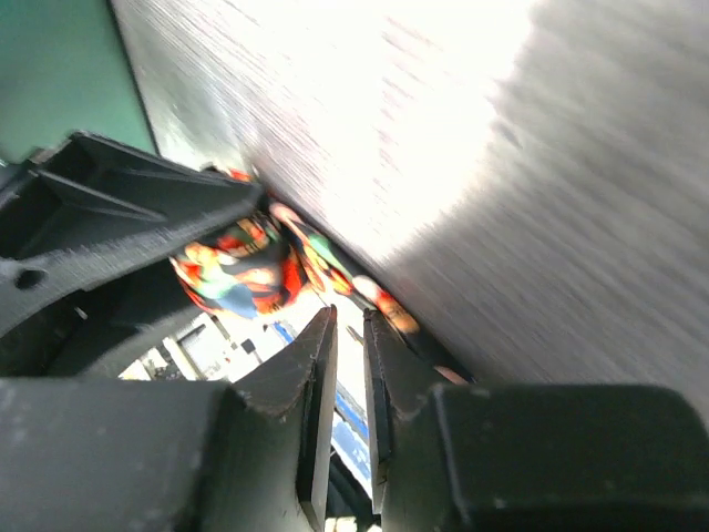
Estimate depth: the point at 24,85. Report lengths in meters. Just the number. 0.194
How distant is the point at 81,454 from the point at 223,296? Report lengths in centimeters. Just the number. 14.1
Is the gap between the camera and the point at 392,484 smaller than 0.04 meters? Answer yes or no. no
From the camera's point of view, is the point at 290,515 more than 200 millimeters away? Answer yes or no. no
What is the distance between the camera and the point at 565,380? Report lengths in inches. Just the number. 3.4
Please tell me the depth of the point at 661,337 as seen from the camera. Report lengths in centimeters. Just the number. 6.1
